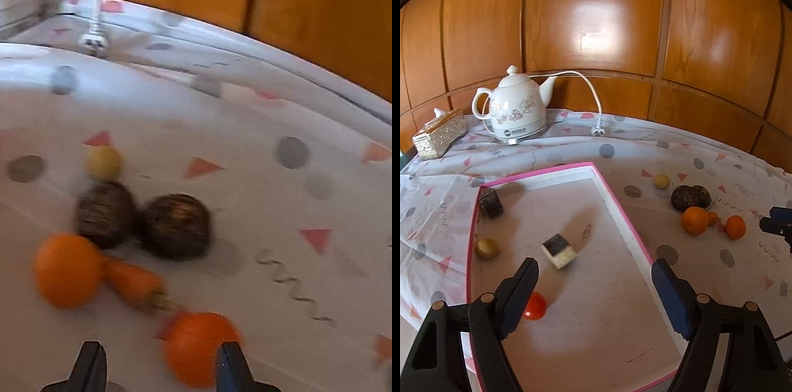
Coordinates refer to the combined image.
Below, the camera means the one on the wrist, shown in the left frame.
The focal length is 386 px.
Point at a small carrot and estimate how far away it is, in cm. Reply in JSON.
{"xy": [136, 282], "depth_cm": 20.8}
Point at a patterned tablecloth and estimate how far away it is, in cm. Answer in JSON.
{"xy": [388, 251], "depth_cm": 26.0}
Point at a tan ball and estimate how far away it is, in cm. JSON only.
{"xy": [103, 160], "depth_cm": 26.2}
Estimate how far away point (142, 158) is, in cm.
29.3
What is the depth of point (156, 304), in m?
0.21
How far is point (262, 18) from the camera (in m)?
0.37
